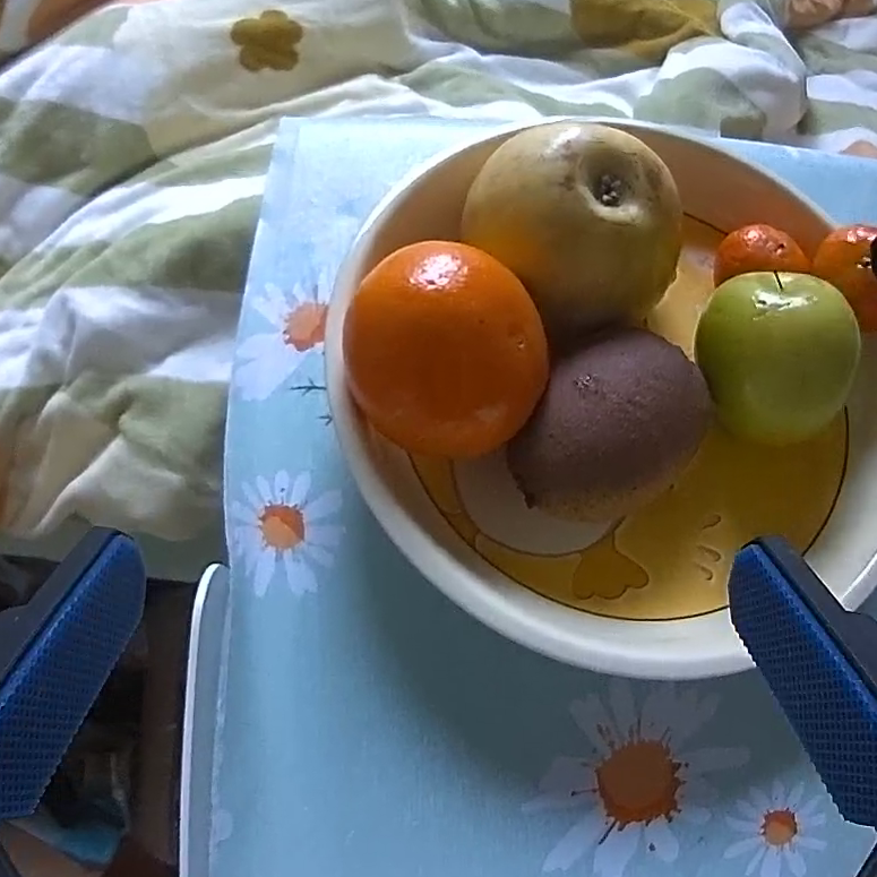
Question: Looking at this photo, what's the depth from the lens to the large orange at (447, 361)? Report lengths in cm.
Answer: 17.0

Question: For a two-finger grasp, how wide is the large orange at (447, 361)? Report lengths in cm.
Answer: 5.3

